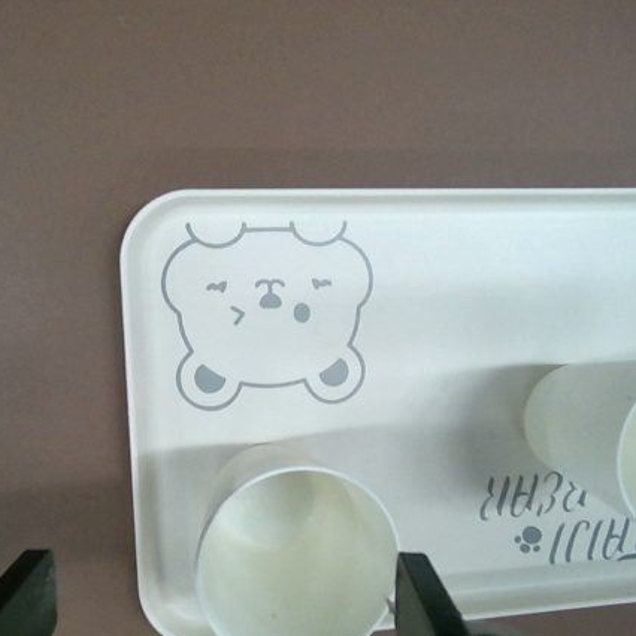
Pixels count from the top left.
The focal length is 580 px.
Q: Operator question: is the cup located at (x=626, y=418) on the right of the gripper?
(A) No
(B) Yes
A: B
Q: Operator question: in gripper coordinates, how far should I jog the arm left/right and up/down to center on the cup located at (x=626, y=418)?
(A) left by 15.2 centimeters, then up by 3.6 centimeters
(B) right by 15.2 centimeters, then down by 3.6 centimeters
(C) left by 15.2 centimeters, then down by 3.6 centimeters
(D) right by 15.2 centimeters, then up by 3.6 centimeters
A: D
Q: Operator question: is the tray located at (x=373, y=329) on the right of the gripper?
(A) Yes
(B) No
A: A
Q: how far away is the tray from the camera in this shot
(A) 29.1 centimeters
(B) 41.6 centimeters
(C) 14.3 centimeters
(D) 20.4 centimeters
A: A
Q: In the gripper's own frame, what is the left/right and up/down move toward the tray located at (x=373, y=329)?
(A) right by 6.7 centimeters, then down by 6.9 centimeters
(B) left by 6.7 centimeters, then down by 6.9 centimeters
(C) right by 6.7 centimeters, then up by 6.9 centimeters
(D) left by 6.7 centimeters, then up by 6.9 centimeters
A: C
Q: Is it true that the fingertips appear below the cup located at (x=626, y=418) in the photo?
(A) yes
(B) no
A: A
